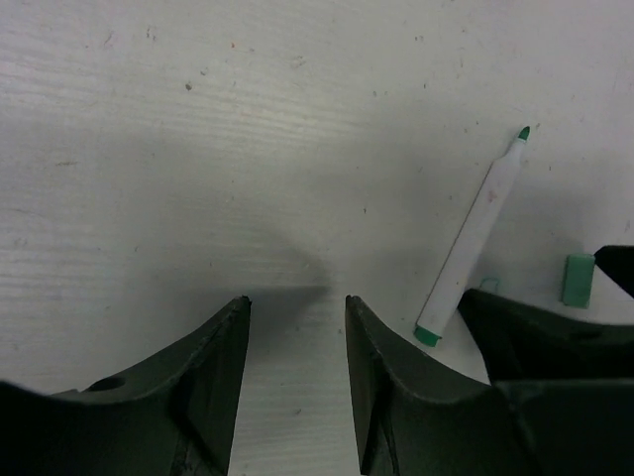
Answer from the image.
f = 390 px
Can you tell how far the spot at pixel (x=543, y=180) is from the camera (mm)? 198 mm
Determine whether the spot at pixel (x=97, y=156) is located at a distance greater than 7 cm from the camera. Yes
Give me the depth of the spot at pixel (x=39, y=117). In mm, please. 116 mm
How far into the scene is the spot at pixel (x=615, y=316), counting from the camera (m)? 0.25 m
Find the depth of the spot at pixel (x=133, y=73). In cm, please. 12 cm
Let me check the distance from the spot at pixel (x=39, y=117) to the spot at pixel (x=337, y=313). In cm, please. 13 cm
